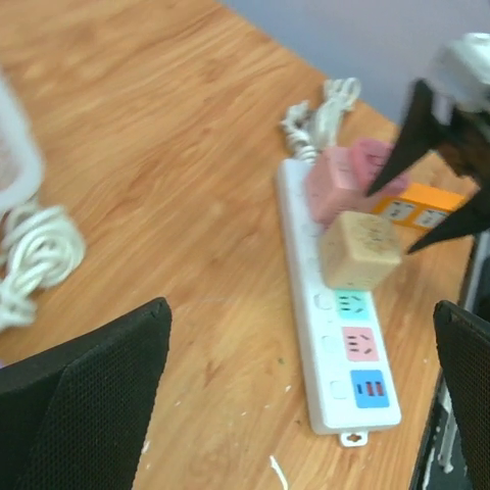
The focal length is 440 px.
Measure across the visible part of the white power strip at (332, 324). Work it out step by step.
Actual span ≈ 31.0 cm
Edges: (292, 159), (362, 445)
Span in the image = √((362 − 292)² + (445 − 159)²) = 294 px
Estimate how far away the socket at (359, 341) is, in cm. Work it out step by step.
Actual span ≈ 3.1 cm
Edges: (357, 327), (363, 360)
Span in the image = √((363 − 357)² + (360 − 327)²) = 34 px
Depth = focal length × actual span ÷ span in the image = 440 × 3.1 ÷ 34 = 40.1 cm
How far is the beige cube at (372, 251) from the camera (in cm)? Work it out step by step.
Actual span ≈ 7.9 cm
Edges: (319, 248), (401, 253)
Span in the image = √((401 − 319)² + (253 − 248)²) = 82 px
Depth = focal length × actual span ÷ span in the image = 440 × 7.9 ÷ 82 = 42.4 cm
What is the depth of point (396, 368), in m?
0.452
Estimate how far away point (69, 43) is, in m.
0.517
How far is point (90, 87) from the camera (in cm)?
49.3
